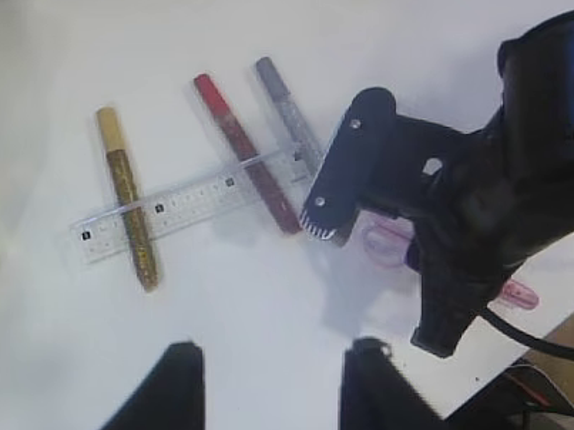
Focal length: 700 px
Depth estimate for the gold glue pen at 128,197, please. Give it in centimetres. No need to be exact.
46 centimetres
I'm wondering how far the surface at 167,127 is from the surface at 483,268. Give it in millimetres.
251 millimetres
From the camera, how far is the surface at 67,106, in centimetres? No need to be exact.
48 centimetres
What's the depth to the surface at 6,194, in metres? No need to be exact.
0.47 metres
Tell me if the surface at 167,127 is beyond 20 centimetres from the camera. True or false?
true
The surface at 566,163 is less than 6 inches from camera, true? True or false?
false
